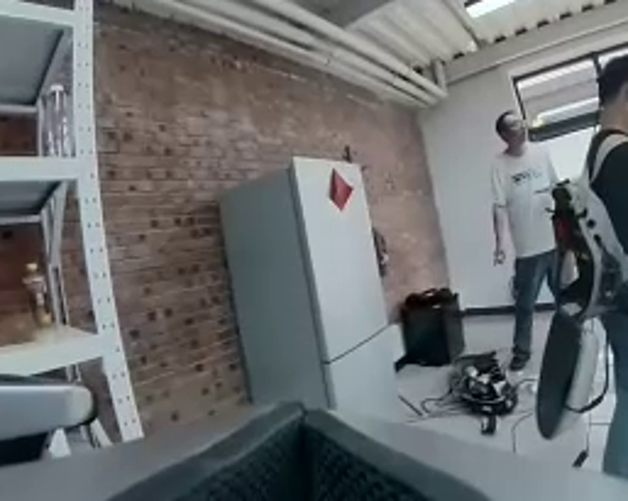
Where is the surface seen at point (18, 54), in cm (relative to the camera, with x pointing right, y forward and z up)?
(-87.4, 82.2, 56.3)

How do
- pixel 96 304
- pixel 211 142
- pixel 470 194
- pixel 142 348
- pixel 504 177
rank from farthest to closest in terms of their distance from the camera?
pixel 470 194, pixel 504 177, pixel 211 142, pixel 142 348, pixel 96 304

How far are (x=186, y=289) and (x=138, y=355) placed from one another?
0.374 meters

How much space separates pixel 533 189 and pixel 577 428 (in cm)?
146.5

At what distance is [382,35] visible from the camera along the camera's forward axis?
2.933 m

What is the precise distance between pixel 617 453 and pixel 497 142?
335.8 cm

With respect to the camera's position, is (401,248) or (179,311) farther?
(401,248)

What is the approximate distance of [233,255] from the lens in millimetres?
1744

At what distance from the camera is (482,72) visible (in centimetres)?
355.3

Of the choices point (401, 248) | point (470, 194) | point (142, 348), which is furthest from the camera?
point (470, 194)

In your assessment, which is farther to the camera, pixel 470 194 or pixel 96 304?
pixel 470 194

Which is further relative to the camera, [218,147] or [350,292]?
[218,147]

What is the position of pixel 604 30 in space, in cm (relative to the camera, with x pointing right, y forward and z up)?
(292.3, 275.4, 214.1)

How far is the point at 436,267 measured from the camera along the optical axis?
3811 millimetres

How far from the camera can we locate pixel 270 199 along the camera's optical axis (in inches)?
60.45

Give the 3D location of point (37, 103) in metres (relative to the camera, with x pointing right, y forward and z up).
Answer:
(-1.030, 1.116, 0.532)

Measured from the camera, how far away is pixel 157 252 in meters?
1.585

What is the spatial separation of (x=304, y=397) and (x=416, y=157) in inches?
119.15

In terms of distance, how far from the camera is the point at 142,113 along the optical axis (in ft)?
5.183

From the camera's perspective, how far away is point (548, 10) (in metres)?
2.716

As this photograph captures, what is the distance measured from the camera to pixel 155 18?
1.651 meters

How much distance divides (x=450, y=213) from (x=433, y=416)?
2.551 metres

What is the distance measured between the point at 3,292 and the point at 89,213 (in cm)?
69.4
